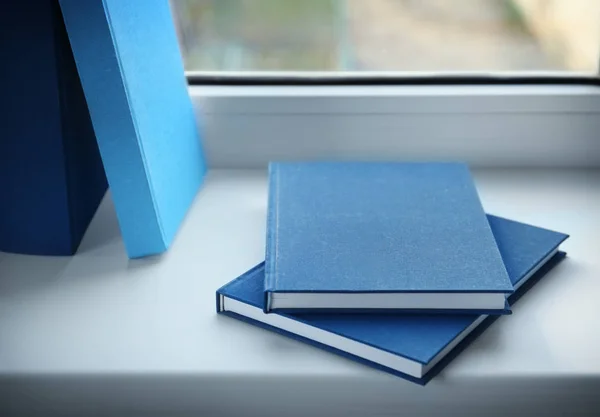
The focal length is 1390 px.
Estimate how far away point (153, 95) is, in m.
0.986
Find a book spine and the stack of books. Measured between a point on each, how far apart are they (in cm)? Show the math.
Book spine: pixel (272, 233), depth ~ 94.6 cm
Stack of books: pixel (385, 264), depth ~ 90.6 cm
Offset in the image plane ~ 7.7 cm
Depth offset = 94.6 - 90.6 = 4.0 cm
Total distance = sqrt(offset in the image plane**2 + depth offset**2) = sqrt(7.7**2 + 4.0**2) = 8.7 cm
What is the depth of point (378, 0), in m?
1.152
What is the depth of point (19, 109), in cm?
94.4
